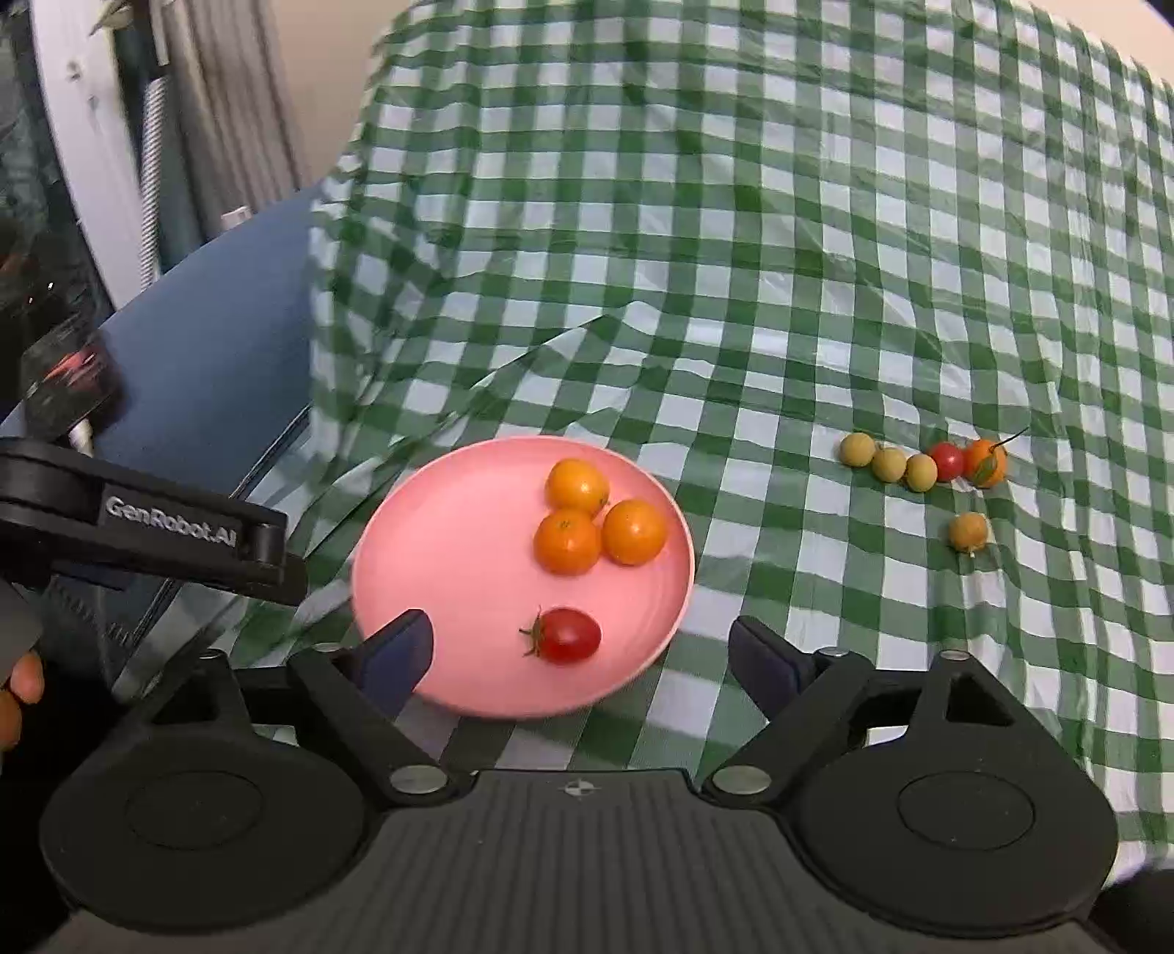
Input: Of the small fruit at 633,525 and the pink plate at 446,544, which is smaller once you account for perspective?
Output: the small fruit
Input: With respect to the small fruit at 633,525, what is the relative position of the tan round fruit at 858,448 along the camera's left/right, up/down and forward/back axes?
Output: right by 6.9 inches, up by 2.0 inches and forward by 2.3 inches
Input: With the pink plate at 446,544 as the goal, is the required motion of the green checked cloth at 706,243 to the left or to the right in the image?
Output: left
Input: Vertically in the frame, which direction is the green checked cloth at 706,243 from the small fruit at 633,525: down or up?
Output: up
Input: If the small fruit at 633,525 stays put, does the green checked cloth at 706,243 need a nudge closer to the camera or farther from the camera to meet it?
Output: closer
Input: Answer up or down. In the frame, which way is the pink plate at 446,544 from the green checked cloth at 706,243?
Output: down
